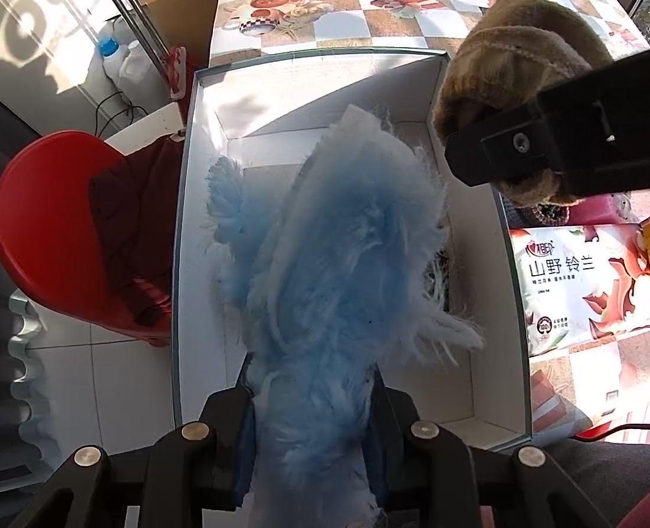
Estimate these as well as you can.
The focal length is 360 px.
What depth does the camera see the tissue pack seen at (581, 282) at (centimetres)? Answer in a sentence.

I'd estimate 22.1 centimetres.

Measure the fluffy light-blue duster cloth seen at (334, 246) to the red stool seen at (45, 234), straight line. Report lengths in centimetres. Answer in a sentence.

It's about 55.2 centimetres.

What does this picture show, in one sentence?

It shows a gripper holding something fluffy and pale blue above an open box on a table with a checkered cloth.

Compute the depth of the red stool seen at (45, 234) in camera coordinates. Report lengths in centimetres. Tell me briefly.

Maybe 43.3 centimetres.

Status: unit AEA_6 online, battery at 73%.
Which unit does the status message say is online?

AEA_6

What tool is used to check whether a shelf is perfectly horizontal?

A spirit level

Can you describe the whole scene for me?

A black gripper holds a fluffy light-blue item over an open box with a pale interior. The box rests on a checkered tablecloth, with a white packet printed with Chinese characters and a fuzzy brown item to the right. On the left are a red chair with a dark red cloth on it and a tiled floor.

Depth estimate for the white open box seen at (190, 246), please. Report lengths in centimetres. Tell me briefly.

About 22.6 centimetres.

